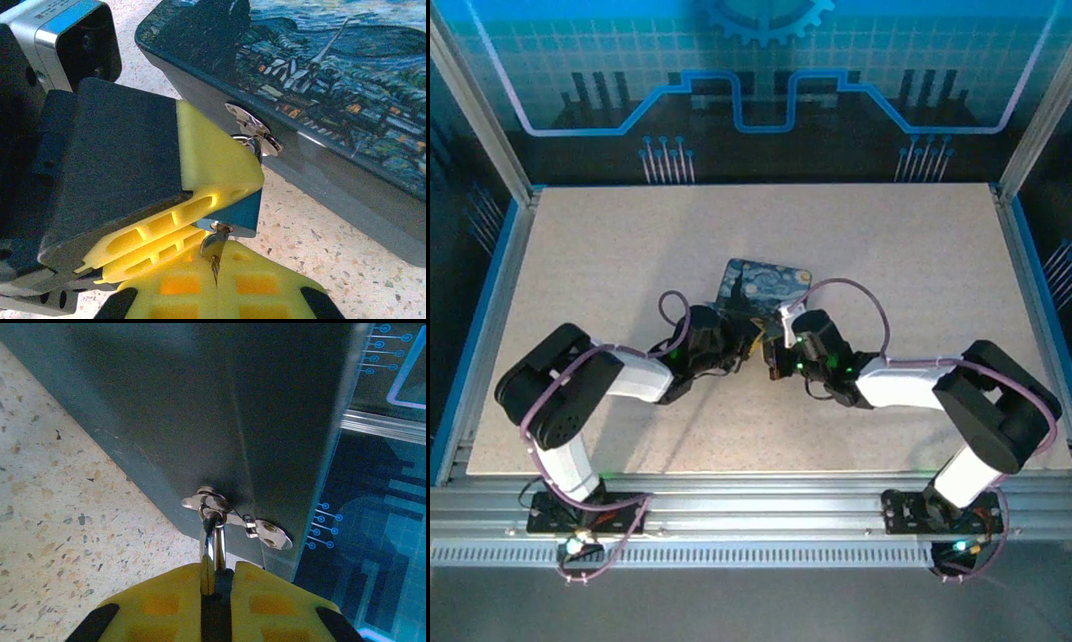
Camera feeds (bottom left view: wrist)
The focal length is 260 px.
### Report the depth value at the metal hasp located at [266, 532]. Report lengths in cm. Digits only.
8.6

### How far to the side of the end effector does the metal hasp located at [266, 532] lie, in cm? Digits only. Positive means left.
-1.6

